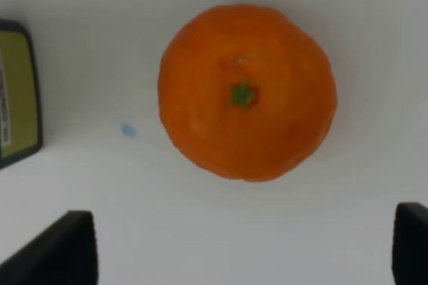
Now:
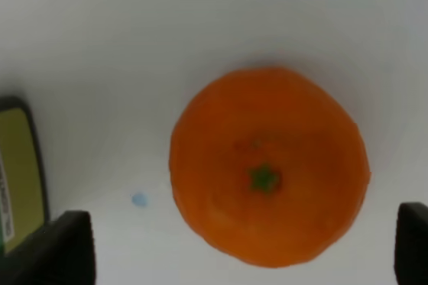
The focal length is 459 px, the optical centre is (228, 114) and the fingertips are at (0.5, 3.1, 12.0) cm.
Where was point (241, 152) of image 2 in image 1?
[224, 70]
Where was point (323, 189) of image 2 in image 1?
[295, 107]
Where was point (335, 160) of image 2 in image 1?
[306, 84]
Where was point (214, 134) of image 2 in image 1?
[200, 55]
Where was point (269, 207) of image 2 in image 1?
[246, 120]
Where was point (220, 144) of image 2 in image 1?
[205, 63]
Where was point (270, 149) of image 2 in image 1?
[250, 69]
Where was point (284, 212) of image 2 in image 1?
[260, 126]
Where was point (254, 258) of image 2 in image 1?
[232, 170]
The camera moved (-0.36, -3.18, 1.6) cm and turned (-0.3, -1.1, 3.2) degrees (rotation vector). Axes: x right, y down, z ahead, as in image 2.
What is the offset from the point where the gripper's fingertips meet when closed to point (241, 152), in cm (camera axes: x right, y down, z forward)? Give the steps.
In image 1: (224, 70)
Lens distortion: small
Without the rotation = (224, 70) rotated by (0.3, 1.1, -3.2) degrees = (230, 68)
Parallax in y = 68 - 152 = -84 px
Pixels from centre = 68 - 114 = -46 px
Depth = (focal length * move down - pixels from centre * move ahead) / parallax = (459 * (-3.18) - (-46) * 1.6) / (-84) = (-1459.62 - (-73.6)) / (-84) = -1386.02 / (-84) = 16.5 cm
Right of the camera = (x - centre x) * depth / focal length = (241 - 228) * 16.5 / 459 = 0.5 cm
Down from the camera = (y - centre y) * depth / focal length = (152 - 114) * 16.5 / 459 = 1.4 cm
From the fingertips = (right, down, depth) - fingertips = (0.5, 1.4, 16.5) - (0.5, 3.1, 12.0) = (0.0, -1.7, 4.5) cm
Would the fingertips close on that exact spot? no
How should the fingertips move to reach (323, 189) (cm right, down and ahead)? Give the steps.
In image 1: (295, 107)
Lens distortion: small
Without the rotation = (295, 107) rotated by (0.3, 1.1, -3.2) degrees = (303, 101)
Parallax in y = 101 - 189 = -88 px
Pixels from centre = 101 - 114 = -13 px
Depth = (focal length * move down - pixels from centre * move ahead) / parallax = (459 * (-3.18) - (-13) * 1.6) / (-88) = (-1459.62 - (-20.8)) / (-88) = -1438.82 / (-88) = 16.4 cm
Right of the camera = (x - centre x) * depth / focal length = (323 - 228) * 16.4 / 459 = 3.4 cm
Down from the camera = (y - centre y) * depth / focal length = (189 - 114) * 16.4 / 459 = 2.7 cm
From the fingertips = (right, down, depth) - fingertips = (3.4, 2.7, 16.4) - (0.5, 3.1, 12.0) = (2.9, -0.4, 4.4) cm
Would the fingertips close on that exact spot? no
